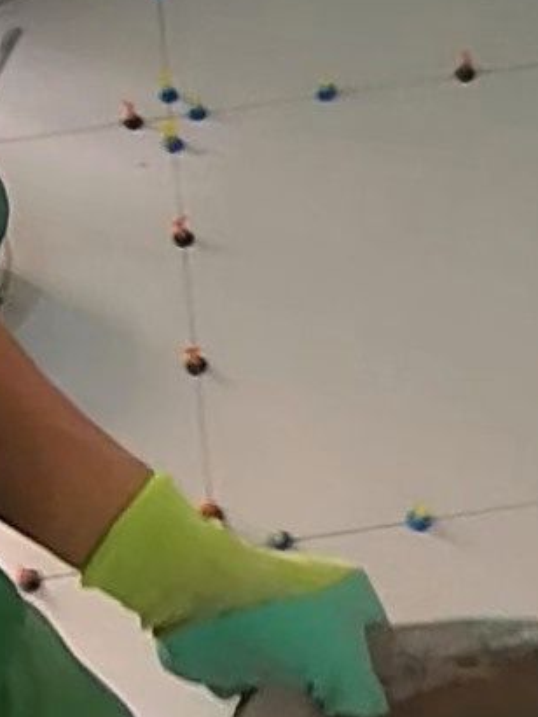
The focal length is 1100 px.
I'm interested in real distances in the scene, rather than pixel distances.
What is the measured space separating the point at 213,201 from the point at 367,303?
0.920ft

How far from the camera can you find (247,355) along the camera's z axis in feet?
5.092

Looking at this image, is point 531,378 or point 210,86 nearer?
point 531,378

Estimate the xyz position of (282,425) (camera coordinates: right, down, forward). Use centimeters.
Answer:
(1.8, 9.2, 149.9)

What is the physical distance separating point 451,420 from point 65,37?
0.870m

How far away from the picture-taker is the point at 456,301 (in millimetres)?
1618

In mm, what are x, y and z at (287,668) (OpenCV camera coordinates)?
(8, 131, 462)

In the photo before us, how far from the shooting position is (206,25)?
1761 millimetres

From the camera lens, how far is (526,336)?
1.580 meters

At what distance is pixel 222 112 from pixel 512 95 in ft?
1.489

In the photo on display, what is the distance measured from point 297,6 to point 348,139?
23.4cm

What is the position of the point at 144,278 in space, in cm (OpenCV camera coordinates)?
(-18.1, -11.5, 160.9)

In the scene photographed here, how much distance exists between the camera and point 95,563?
1.561 feet

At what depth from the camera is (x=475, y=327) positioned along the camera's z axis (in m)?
1.601

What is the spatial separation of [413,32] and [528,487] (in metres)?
0.766

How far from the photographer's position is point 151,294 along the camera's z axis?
5.237 feet

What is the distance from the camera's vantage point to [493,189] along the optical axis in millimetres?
1670

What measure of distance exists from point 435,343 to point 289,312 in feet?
0.714

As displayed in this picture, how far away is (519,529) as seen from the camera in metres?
1.403
